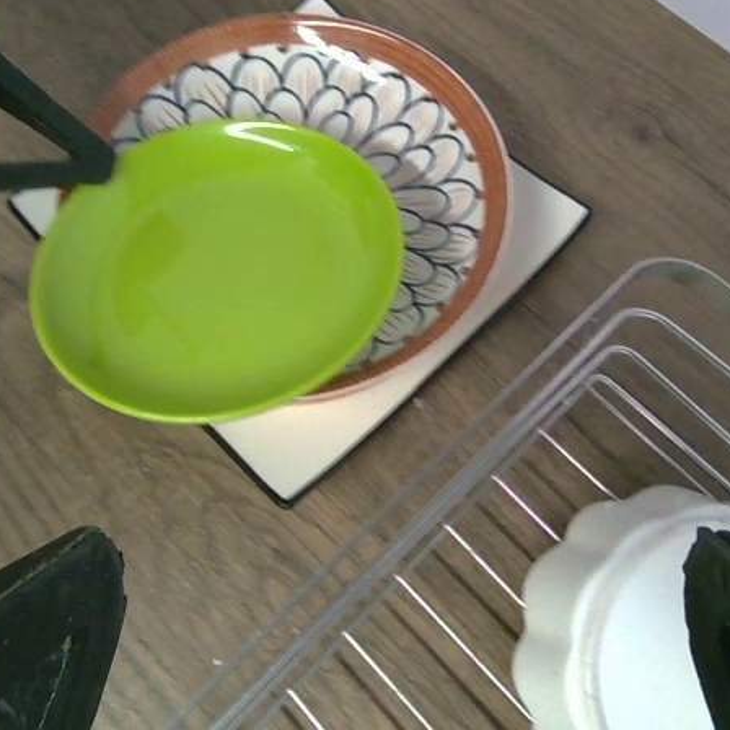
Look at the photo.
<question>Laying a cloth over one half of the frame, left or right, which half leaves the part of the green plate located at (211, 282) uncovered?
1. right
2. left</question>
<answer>1</answer>
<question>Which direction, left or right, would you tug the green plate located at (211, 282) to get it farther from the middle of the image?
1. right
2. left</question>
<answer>2</answer>
